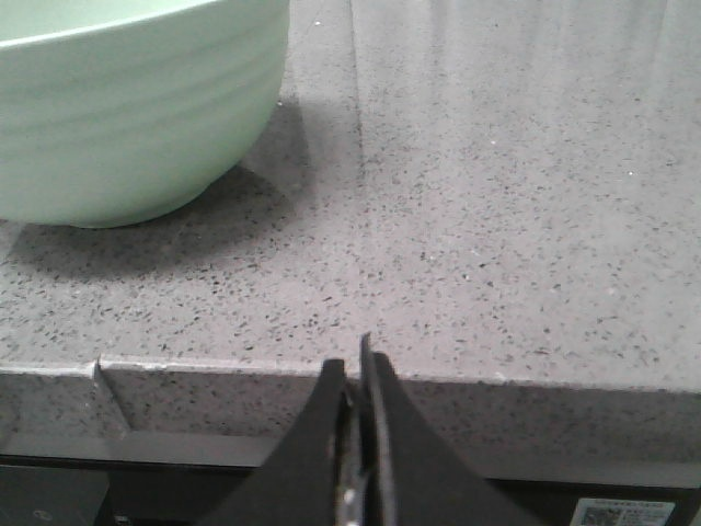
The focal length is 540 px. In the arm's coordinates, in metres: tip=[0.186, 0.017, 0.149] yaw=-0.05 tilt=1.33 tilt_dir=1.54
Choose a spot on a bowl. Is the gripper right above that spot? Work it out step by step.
Bowl: pixel (135, 99)
Spot straight below the gripper: (376, 503)
Gap right in the picture: about -0.069 m
Gap up in the picture: about 0.099 m
Picture right, in the arm's axes = (cos(yaw), sin(yaw)) = (cos(-0.05), sin(-0.05)) = (0.999, -0.050)
Picture up, in the arm's axes = (-sin(yaw), cos(yaw)) = (0.050, 0.999)
Move = gap right * picture right + gap up * picture up = -0.069 * (0.999, -0.050) + 0.099 * (0.050, 0.999) = (-0.064, 0.102) m
Goal = tip + move = (0.186, 0.017) + (-0.064, 0.102) = (0.122, 0.119) m
Distance to move = sqrt((-0.064)^2 + 0.102^2) = 0.120 m
Lined up (within 0.02 m)? 0.120 >= 0.02, so no
